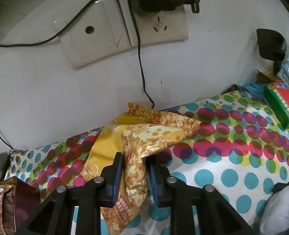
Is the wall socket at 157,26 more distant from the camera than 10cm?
Yes.

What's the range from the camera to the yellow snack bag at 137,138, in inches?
About 4.2in.

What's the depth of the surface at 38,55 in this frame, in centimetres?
About 11.2cm.

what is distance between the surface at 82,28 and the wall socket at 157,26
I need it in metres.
About 0.095m.

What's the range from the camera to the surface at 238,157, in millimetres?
About 130mm.

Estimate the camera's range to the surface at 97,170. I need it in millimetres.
About 133mm.

